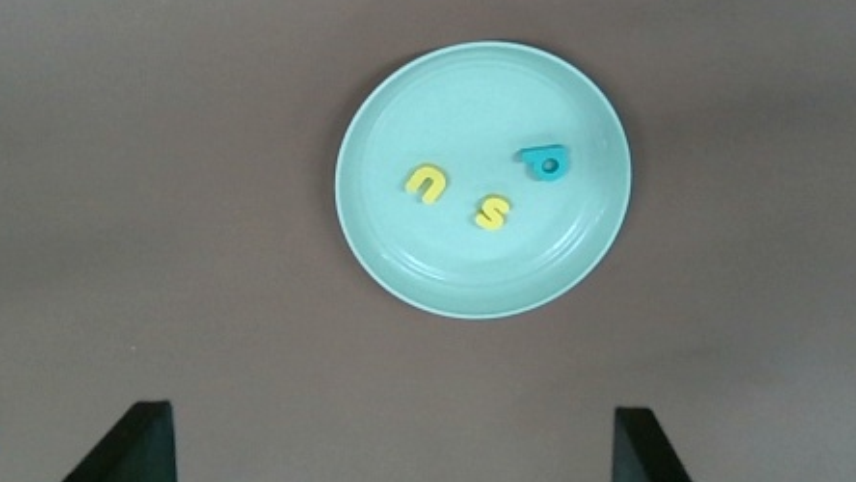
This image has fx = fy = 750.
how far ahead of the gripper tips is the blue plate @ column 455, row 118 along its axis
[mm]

345

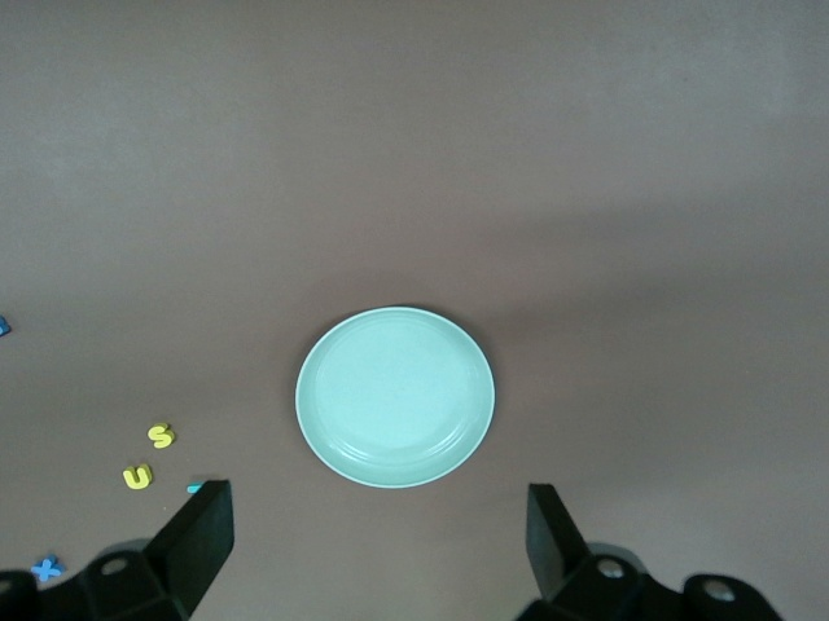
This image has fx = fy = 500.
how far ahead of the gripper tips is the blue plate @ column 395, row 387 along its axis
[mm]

350

